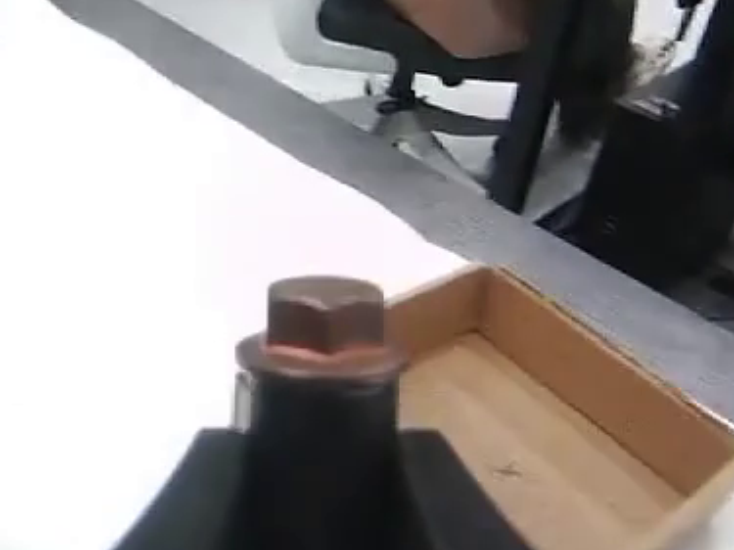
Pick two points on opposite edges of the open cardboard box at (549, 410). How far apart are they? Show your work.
True size ≈ 15.9 cm
Edges: (419, 289), (682, 535)
Size in pixels = sqrt((682 - 419)^2 + (535 - 289)^2) = 360 px
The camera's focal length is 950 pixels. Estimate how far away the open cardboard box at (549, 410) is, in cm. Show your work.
Distance = focal length * true size / size in pixels = 950 * 15.9 / 360 = 42.0 cm
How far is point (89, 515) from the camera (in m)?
0.379
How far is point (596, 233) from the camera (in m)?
1.767
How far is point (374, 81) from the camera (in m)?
2.238
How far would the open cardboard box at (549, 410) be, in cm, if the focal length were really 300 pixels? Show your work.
Distance = focal length * true size / size in pixels = 300 * 15.9 / 360 = 13.2 cm
